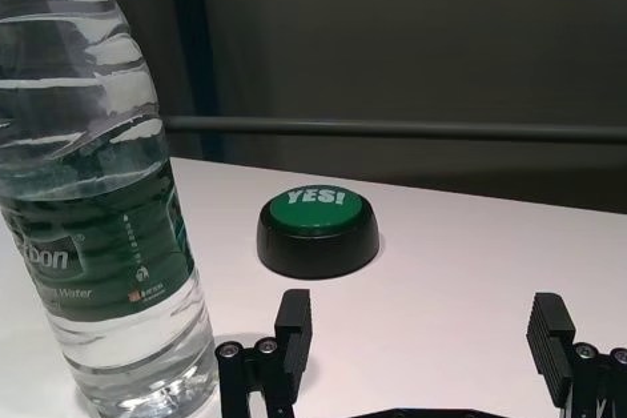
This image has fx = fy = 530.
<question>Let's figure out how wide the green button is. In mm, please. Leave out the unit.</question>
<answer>83</answer>
